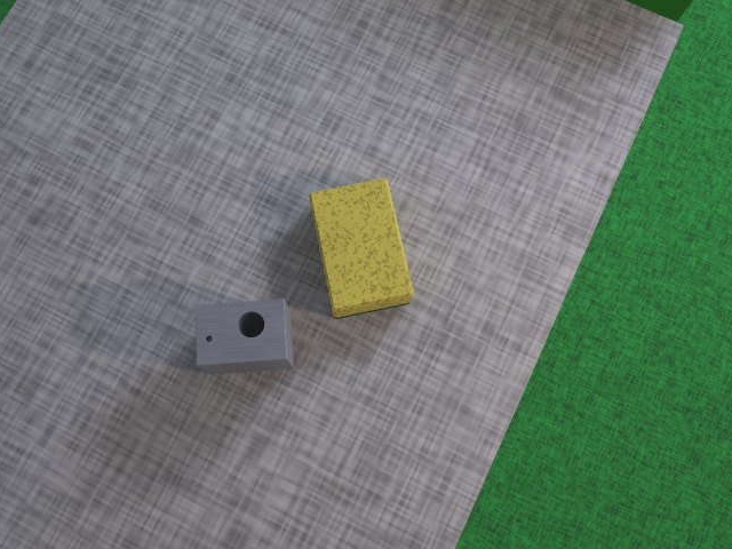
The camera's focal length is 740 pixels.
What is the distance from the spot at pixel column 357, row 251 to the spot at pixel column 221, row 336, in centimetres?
12.3 cm
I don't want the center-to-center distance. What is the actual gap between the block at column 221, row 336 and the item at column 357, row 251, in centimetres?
3.3 cm
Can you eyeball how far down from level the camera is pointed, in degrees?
76°
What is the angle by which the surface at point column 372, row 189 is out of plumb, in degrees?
89°
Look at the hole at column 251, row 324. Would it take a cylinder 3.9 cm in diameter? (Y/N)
N
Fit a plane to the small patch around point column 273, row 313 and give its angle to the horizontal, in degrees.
0°
